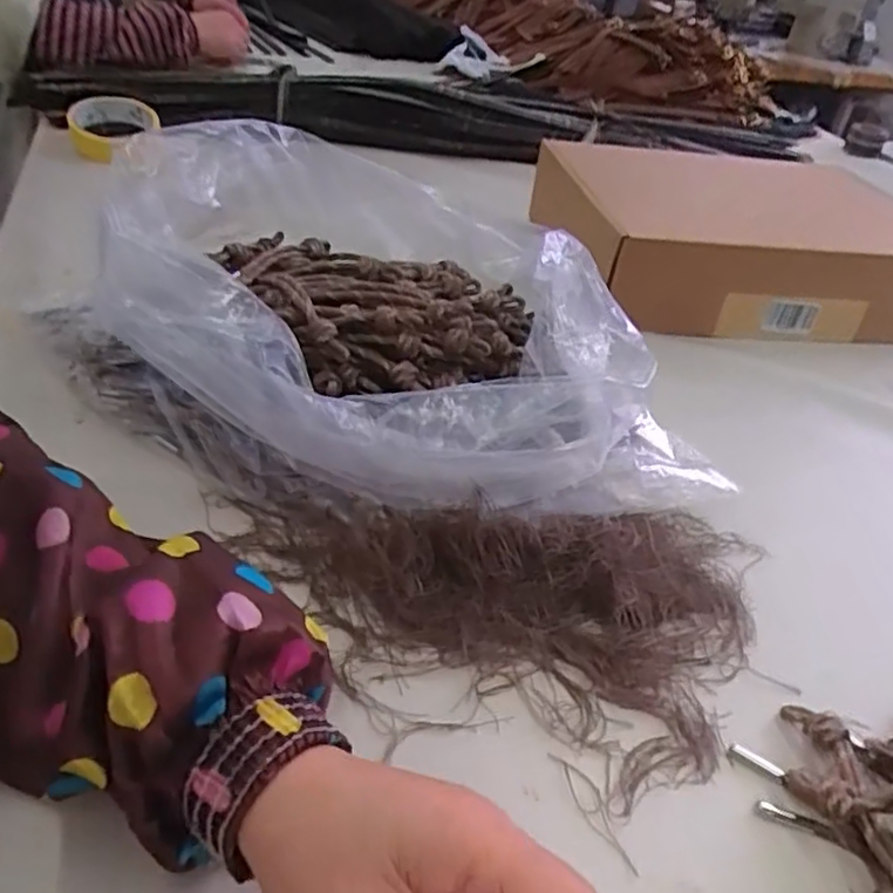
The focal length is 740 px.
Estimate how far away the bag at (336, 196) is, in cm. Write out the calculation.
Edges: (92, 297), (735, 487)
Actual span ≈ 45.0 cm
Span in pixels = √((735 − 92)² + (487 − 297)²) = 670 px
Depth = focal length × actual span / span in pixels = 740 × 45.0 / 670 = 49.7 cm
